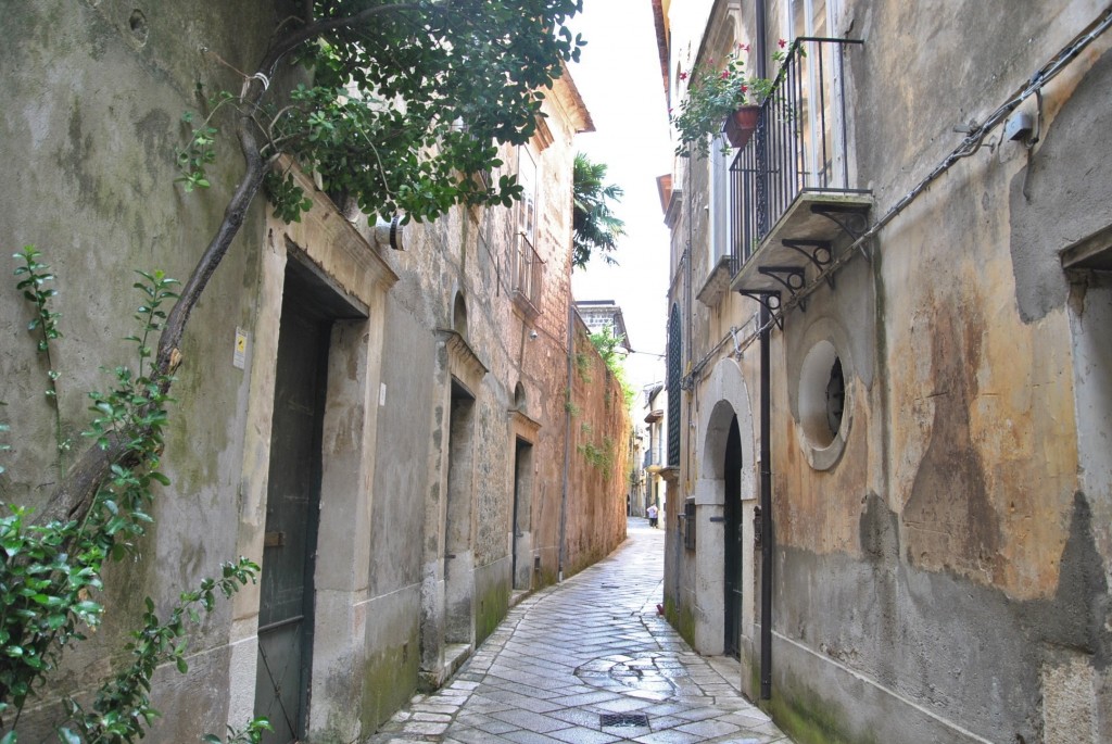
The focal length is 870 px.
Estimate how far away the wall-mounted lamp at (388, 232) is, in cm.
523.8
